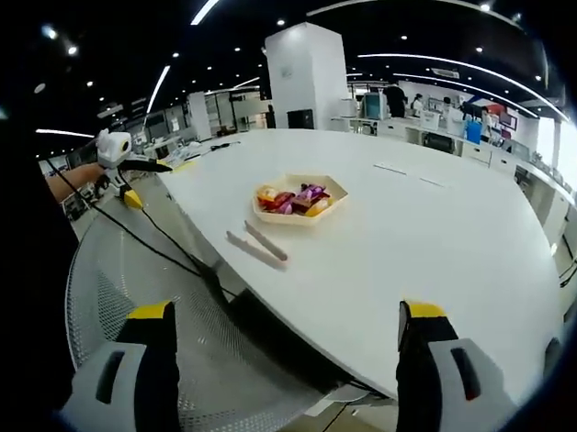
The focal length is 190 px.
- What's the z-distance of the point at (238, 208) from the camera (meters)?
= 0.46
- Guess how far the point at (181, 92) is from the lens. (Unit: meters)
= 5.10
- What depth does the camera see the point at (230, 175) at (meters)?
= 0.67
- please estimate depth for the point at (192, 148)
(Unit: meters)
= 1.37
- What's the camera depth reading for the point at (243, 81) (meters)?
= 5.59
- please estimate depth for the point at (366, 227)
(Unit: meters)
= 0.34
- What is the depth value of the point at (282, 130) (meters)?
= 1.59
